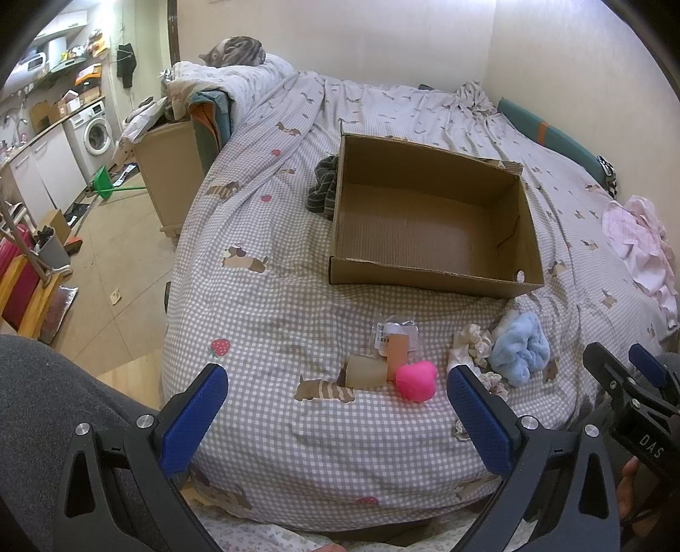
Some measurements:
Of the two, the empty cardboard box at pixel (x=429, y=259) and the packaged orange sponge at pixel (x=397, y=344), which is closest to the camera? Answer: The closer one is the packaged orange sponge.
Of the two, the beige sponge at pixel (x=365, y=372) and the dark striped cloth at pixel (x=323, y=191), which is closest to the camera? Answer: The closer one is the beige sponge.
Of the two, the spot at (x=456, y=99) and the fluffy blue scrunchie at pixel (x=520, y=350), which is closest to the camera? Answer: The closer one is the fluffy blue scrunchie at pixel (x=520, y=350).
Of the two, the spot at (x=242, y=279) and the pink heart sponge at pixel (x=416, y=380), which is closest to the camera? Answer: The closer one is the pink heart sponge at pixel (x=416, y=380).
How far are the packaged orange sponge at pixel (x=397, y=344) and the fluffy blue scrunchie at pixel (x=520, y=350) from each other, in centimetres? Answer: It's about 14.6 cm.
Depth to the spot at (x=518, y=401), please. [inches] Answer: Close to 9.4 in.
